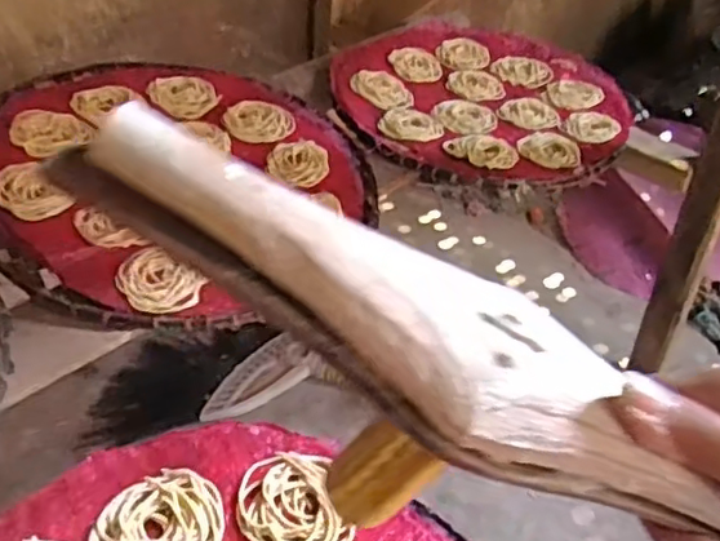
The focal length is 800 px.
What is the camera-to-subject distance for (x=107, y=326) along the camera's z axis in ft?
2.10

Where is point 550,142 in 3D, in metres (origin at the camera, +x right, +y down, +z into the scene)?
(0.213, -0.143, 0.889)

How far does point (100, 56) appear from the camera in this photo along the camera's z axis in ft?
3.32

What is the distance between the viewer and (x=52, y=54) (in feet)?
3.19

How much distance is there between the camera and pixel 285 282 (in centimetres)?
25.8

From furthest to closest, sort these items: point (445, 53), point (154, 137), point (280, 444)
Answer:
point (445, 53) > point (280, 444) > point (154, 137)

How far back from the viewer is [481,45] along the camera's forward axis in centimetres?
104.9

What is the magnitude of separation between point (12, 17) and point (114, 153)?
2.581 ft

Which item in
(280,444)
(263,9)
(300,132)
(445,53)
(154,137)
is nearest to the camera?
(154,137)

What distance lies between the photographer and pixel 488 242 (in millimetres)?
1359

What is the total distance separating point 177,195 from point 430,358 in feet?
0.31

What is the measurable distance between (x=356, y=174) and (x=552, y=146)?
23.0 cm

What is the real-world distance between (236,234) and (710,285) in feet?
3.78

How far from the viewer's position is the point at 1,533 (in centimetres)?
43.2

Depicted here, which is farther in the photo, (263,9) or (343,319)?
(263,9)

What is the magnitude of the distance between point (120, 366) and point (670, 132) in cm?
94.6

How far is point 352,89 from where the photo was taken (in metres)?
0.94

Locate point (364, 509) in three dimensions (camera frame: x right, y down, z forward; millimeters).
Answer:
(2, 98, 325)

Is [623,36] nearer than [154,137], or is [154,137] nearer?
[154,137]

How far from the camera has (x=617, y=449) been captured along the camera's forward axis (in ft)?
0.87

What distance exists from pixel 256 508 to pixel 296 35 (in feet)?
2.96

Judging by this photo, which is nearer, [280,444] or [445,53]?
[280,444]

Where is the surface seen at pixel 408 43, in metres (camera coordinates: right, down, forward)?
(0.065, -0.302, 1.066)
